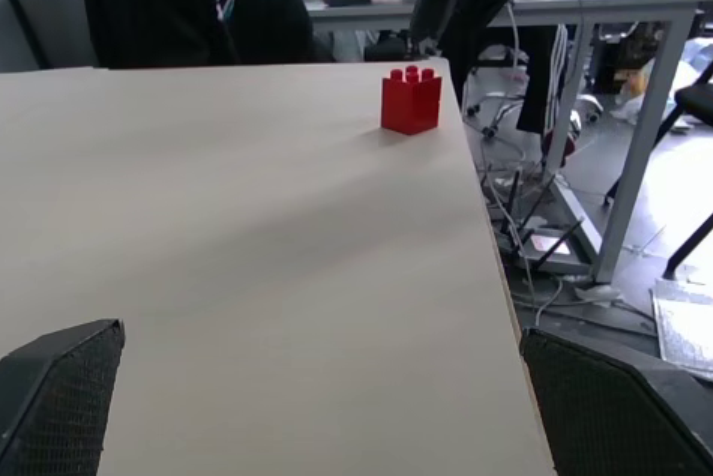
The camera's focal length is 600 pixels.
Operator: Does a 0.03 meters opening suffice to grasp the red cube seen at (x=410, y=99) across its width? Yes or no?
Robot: no
